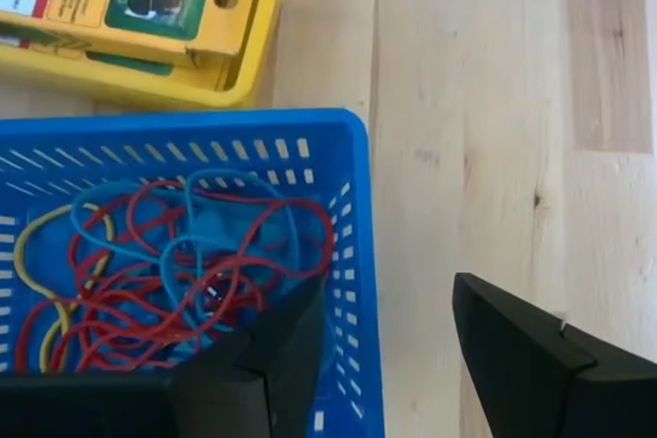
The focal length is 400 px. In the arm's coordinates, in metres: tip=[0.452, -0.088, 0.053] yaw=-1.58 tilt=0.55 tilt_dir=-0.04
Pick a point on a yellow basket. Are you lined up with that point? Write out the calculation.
Yellow basket: at (132, 86)
Going straight down, the gripper lands at: (380, 295)
Offset right in the image ≈ -0.085 m
Offset up in the image ≈ 0.067 m
Image right, in the arm's axes = (cos(yaw), sin(yaw)) = (cos(-1.58), sin(-1.58)) = (-0.009, -1.000)
Image up, in the arm's axes = (-sin(yaw), cos(yaw)) = (1.000, -0.009)
Move = offset right × image right + offset up × image up = -0.085 × (-0.009, -1.000) + 0.067 × (1.000, -0.009) = (0.068, 0.084) m
New position = tip + move = (0.452, -0.088) + (0.068, 0.084) = (0.520, -0.004) m
Length of the move = √(0.068² + 0.084²) = 0.108 m
Lined up (within 0.02 m)? 0.108 ≥ 0.02, so no
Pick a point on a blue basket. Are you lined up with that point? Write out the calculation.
Blue basket: at (34, 158)
Going straight down, the gripper lands at: (380, 295)
Offset right in the image ≈ -0.115 m
Offset up in the image ≈ 0.044 m
Image right, in the arm's axes = (cos(yaw), sin(yaw)) = (cos(-1.58), sin(-1.58)) = (-0.009, -1.000)
Image up, in the arm's axes = (-sin(yaw), cos(yaw)) = (1.000, -0.009)
Move = offset right × image right + offset up × image up = -0.115 × (-0.009, -1.000) + 0.044 × (1.000, -0.009) = (0.045, 0.115) m
New position = tip + move = (0.452, -0.088) + (0.045, 0.115) = (0.497, 0.027) m
Length of the move = √(0.045² + 0.115²) = 0.123 m
Lined up (within 0.02 m)? 0.123 ≥ 0.02, so no
